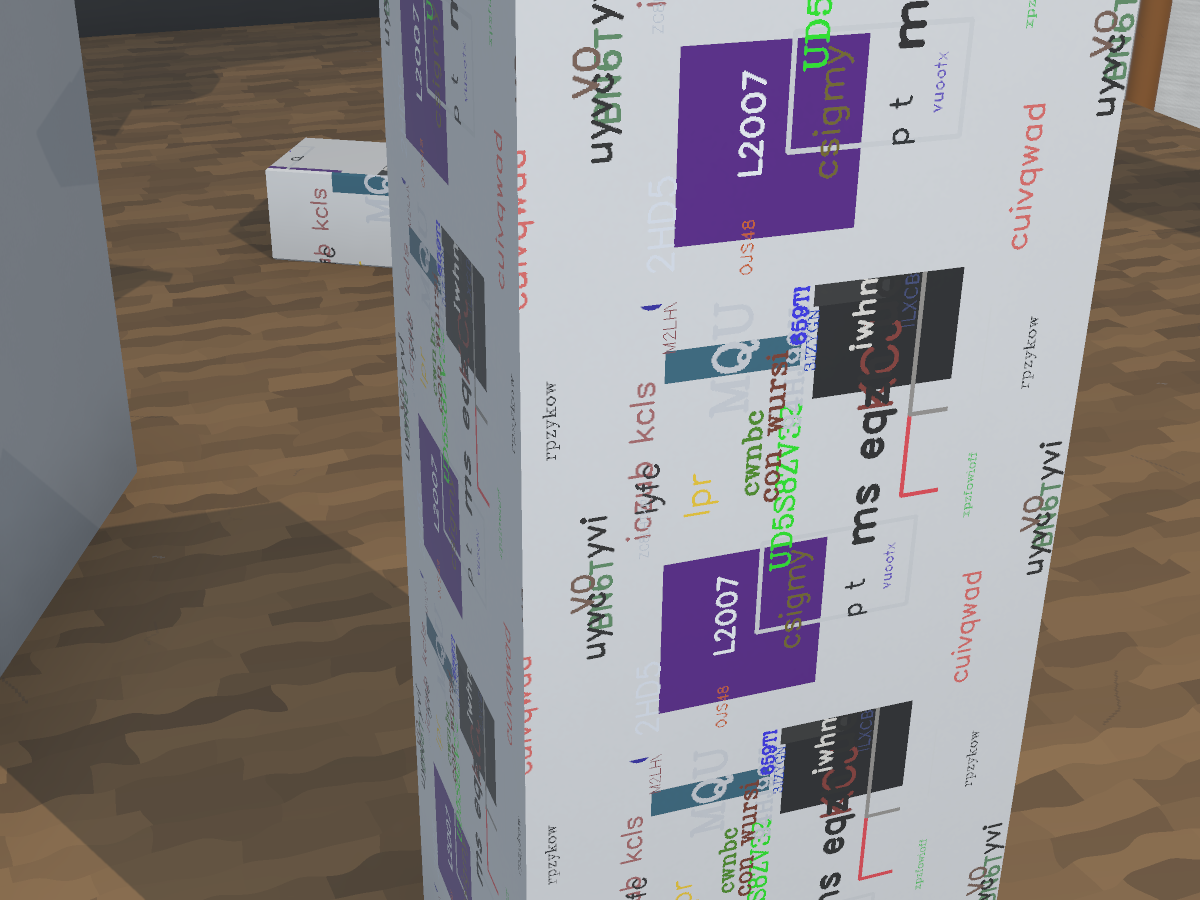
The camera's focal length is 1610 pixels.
viewer distance to pixel (599, 751) - 203 mm.
distance camera to pixel (1095, 311) - 586 mm.
far object pixel (1017, 471) vs pixel (449, 896) - Pixel (449, 896).
depth of pixel (138, 770) - 344 mm.
